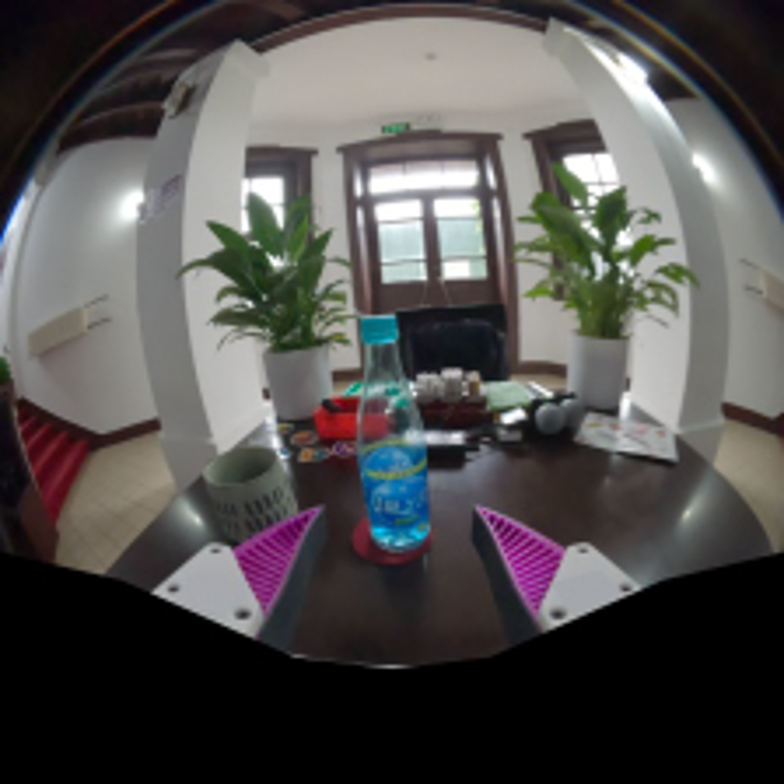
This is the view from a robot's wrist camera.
To swap the bottle located at (390, 435) and the leafy plant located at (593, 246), which way should someone at the camera slide the bottle located at (390, 435), right or left? Right.
If the camera's far clipping plane were pulled steadily inward, which of the leafy plant or the bottle located at (390, 435) would get clipped first? The leafy plant.
If you extend the line from the leafy plant through the bottle located at (390, 435) beyond the bottle located at (390, 435), does it keep heading left or right horizontally? Left.
